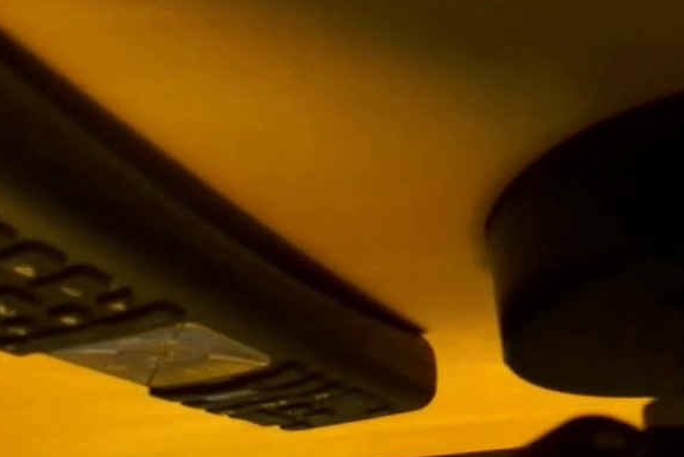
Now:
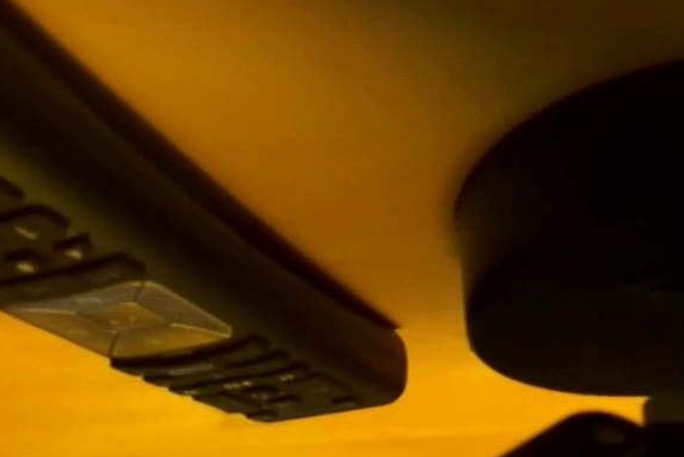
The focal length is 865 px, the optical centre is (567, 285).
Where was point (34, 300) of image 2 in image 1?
[76, 344]
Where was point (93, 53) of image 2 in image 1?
[126, 106]
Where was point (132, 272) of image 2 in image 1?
[173, 317]
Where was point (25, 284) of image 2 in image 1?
[68, 333]
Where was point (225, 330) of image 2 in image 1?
[263, 359]
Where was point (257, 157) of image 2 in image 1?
[289, 191]
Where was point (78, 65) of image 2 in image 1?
[110, 118]
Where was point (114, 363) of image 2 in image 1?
[153, 391]
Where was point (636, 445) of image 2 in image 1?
on the gripper
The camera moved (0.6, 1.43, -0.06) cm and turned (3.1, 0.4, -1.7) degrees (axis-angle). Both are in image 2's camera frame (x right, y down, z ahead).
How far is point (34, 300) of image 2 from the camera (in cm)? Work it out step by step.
In image 1: (76, 344)
Lens distortion: small
With the camera's turn undone = (76, 344) rotated by (-3.1, -0.4, 1.7) degrees = (63, 377)
Parallax in y = 377 - 300 = 77 px
Pixels from centre = 377 - 285 = 92 px
Depth = (focal length · move down - pixels from centre · move ahead) / parallax = (865 · 1.43 - 92 · (-0.06)) / 77 = (1236.95 - (-5.52)) / 77 = 1242.47 / 77 = 16.1 cm
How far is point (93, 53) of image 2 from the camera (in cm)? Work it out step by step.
In image 1: (126, 106)
Lens distortion: small
With the camera's turn undone = (126, 106) rotated by (-3.1, -0.4, 1.7) degrees = (128, 141)
Parallax in y = 141 - 53 = 88 px
Pixels from centre = 141 - 285 = -144 px
Depth = (focal length · move down - pixels from centre · move ahead) / parallax = (865 · 1.43 - (-144) · (-0.06)) / 88 = (1236.95 - 8.64) / 88 = 1228.31 / 88 = 14.0 cm
